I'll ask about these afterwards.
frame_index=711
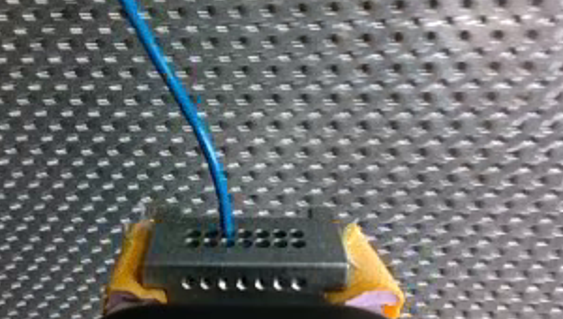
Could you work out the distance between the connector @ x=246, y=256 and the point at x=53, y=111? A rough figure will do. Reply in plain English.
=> Estimated: 33 centimetres.
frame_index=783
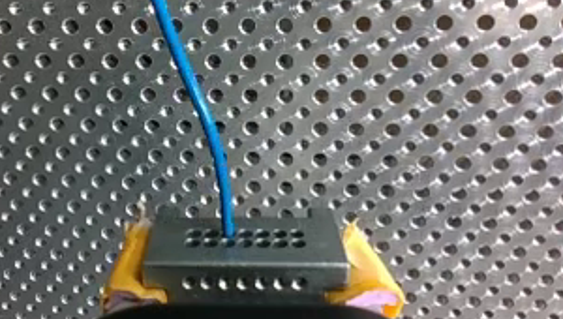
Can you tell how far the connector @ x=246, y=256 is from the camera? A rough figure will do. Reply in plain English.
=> Around 11 centimetres.
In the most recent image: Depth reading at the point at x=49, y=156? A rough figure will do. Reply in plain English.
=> It's 35 centimetres away.
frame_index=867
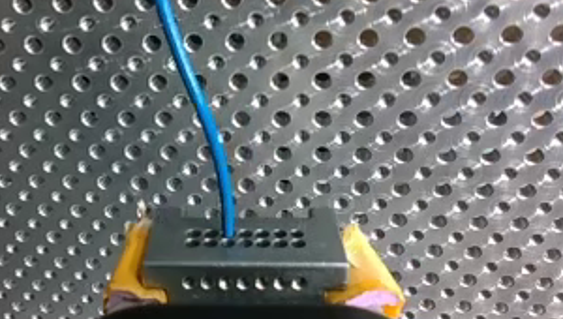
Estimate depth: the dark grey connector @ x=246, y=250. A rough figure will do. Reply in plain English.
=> I'd say 12 centimetres.
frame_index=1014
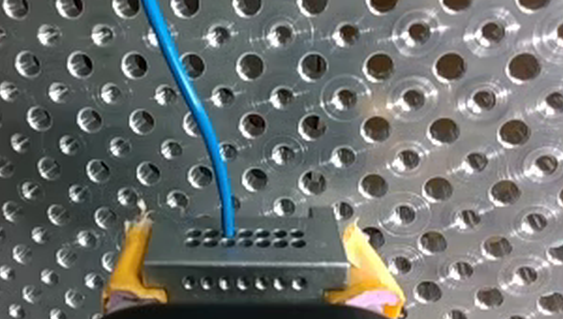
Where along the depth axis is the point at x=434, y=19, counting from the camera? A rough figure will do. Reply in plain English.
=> It's roughly 17 centimetres from the lens.
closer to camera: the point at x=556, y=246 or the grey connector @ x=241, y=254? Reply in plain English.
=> The closer one is the grey connector @ x=241, y=254.
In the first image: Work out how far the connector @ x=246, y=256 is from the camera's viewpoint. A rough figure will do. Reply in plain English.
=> 11 centimetres.
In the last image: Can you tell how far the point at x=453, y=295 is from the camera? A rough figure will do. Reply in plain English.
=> Somewhere near 20 centimetres.
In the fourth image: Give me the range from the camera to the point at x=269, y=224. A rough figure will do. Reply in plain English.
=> Approximately 13 centimetres.
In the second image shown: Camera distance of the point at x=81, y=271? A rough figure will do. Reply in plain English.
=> Around 39 centimetres.
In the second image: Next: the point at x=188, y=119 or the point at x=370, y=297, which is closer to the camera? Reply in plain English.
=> Looks like the point at x=370, y=297.
